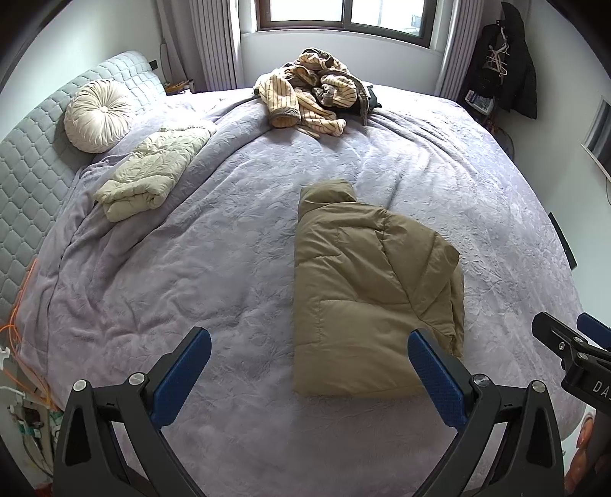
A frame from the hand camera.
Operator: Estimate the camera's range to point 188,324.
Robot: About 16.3 in
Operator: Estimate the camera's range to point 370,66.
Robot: About 52.8 in
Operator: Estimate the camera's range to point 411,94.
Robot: About 43.7 in
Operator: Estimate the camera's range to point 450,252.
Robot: About 12.8 in
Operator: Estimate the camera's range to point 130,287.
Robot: About 17.5 in
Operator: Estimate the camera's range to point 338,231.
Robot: About 14.7 in
